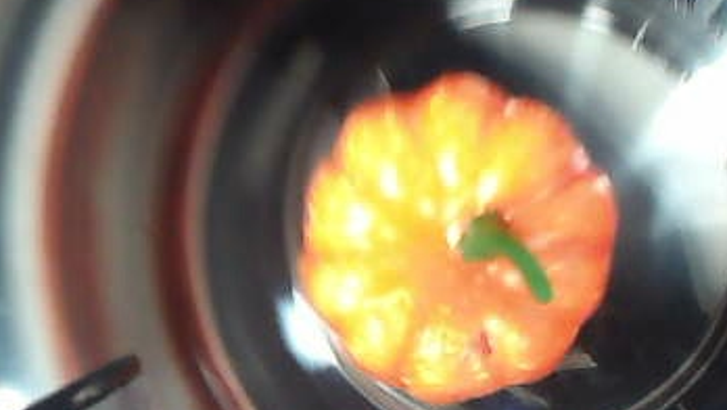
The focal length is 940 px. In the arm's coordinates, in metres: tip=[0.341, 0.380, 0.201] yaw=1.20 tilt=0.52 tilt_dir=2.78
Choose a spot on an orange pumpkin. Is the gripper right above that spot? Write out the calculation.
Orange pumpkin: at (454, 237)
Spot straight below the gripper: (477, 367)
Gap right in the image ≈ -0.005 m
Gap up in the image ≈ 0.028 m
Image right, in the arm's axes = (cos(yaw), sin(yaw)) = (cos(1.20), sin(1.20)) = (0.362, 0.932)
Image up, in the arm's axes = (-sin(yaw), cos(yaw)) = (-0.932, 0.362)
Move = gap right * image right + gap up * image up = -0.005 * (0.362, 0.932) + 0.028 * (-0.932, 0.362) = (-0.028, 0.005) m
New position = tip + move = (0.341, 0.380) + (-0.028, 0.005) = (0.313, 0.385) m
Length of the move = sqrt((-0.028)^2 + 0.005^2) = 0.028 m
Lined up (within 0.02 m)? 0.028 >= 0.02, so no
